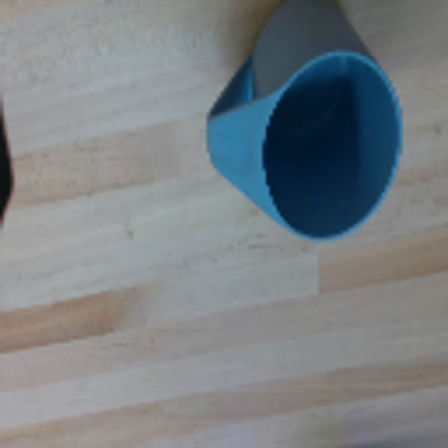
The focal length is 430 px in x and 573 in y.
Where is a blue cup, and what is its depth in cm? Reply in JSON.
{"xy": [309, 127], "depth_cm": 33.2}
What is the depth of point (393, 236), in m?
0.38
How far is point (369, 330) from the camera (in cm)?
41.5
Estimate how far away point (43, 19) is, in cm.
30.0
